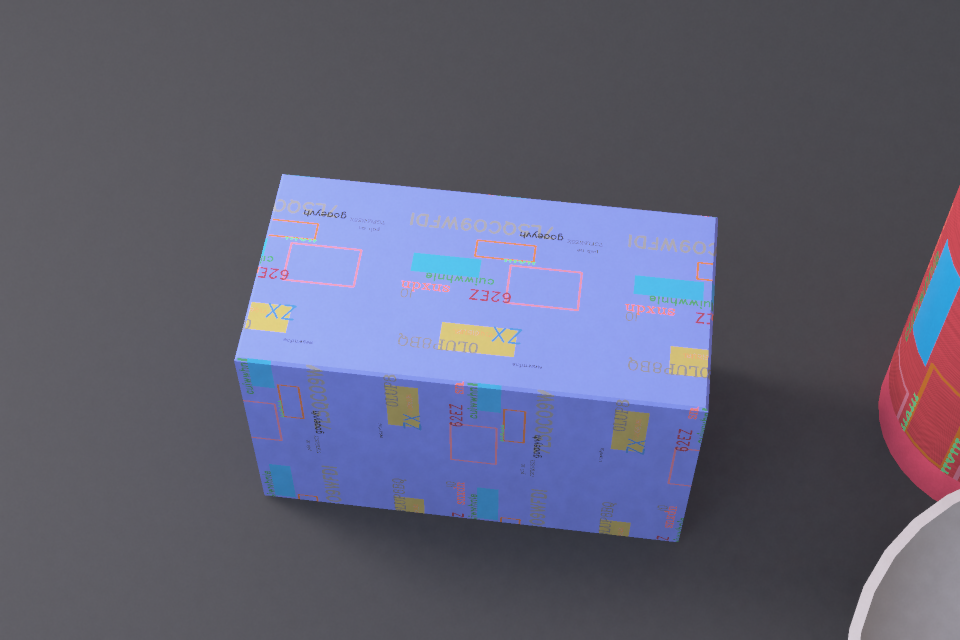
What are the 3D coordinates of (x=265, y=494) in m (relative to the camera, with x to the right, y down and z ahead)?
(-0.063, 0.051, 0.463)

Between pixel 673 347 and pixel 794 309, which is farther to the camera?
pixel 794 309

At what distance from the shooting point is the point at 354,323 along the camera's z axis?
1.347 ft

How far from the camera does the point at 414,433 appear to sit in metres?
0.423

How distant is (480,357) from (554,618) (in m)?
0.085

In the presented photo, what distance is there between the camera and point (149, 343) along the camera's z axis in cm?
49.5

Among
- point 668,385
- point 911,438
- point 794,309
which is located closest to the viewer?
point 668,385

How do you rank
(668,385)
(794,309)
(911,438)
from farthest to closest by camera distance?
(794,309) → (911,438) → (668,385)

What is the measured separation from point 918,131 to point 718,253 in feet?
0.297

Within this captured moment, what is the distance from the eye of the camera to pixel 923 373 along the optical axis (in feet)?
1.436

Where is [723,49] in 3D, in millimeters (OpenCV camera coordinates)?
(87, -97, 568)

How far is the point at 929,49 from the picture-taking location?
56.8 cm

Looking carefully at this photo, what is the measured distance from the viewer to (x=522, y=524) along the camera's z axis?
0.458 meters

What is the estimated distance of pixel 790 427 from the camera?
0.478m

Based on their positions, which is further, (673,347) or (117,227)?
(117,227)

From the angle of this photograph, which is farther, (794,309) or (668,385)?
(794,309)

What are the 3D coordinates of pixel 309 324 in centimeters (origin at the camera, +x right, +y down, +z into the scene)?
(-4.4, 0.1, 41.0)

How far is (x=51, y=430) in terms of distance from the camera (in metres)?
0.477

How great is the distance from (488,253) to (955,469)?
0.147 meters

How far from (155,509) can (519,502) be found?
107mm

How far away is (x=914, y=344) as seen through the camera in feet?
1.448

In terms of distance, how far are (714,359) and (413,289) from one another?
0.119m
